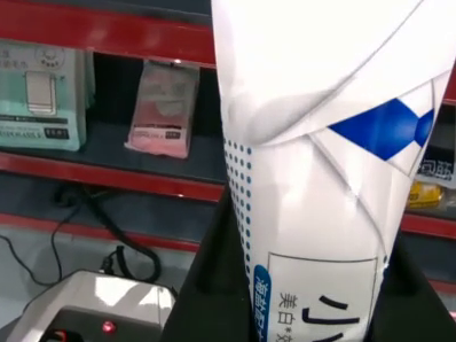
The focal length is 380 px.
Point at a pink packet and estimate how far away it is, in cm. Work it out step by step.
Position in the image: (163, 109)
Edges: (135, 102), (194, 112)
Apparent size = √((194 − 135)² + (112 − 102)²) = 60 px
Actual size ≈ 12.1 cm
Distance = focal length × actual size ÷ apparent size = 380 × 12.1 ÷ 60 = 76.6 cm
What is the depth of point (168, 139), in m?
0.733
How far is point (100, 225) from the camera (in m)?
1.129
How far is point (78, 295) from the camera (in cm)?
93.8
